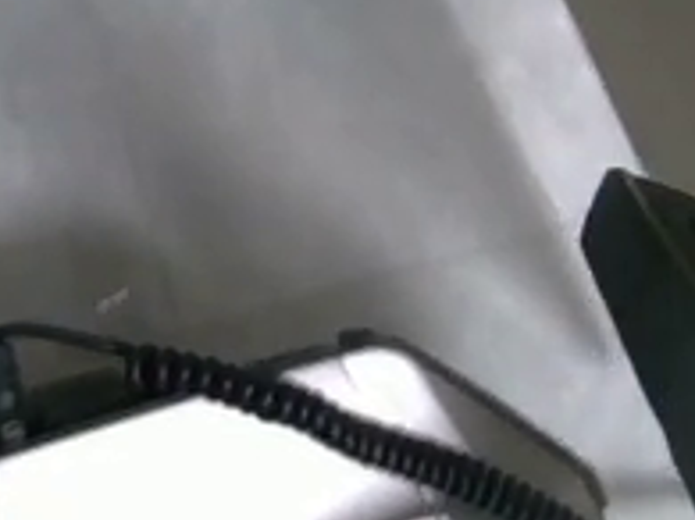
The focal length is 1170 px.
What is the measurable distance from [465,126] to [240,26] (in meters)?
0.181

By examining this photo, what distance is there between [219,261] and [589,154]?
0.991ft

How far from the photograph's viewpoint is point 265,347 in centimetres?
78.4

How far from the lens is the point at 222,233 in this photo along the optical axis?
775 millimetres

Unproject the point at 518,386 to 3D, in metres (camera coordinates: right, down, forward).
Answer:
(0.114, 0.089, 0.870)

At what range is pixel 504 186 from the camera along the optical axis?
87.7 centimetres

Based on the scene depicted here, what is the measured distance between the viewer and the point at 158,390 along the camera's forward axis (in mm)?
512

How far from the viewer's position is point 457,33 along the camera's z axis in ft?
2.839

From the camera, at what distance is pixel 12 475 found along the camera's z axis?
0.478 m

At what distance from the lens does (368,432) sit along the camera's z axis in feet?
1.781

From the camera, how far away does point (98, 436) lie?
1.618ft

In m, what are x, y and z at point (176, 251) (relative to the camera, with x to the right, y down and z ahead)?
(-0.114, -0.007, 0.759)

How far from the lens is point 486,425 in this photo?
0.583m

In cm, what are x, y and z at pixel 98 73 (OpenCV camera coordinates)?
(-16.2, -12.2, 74.0)

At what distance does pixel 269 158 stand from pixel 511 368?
23.3 centimetres
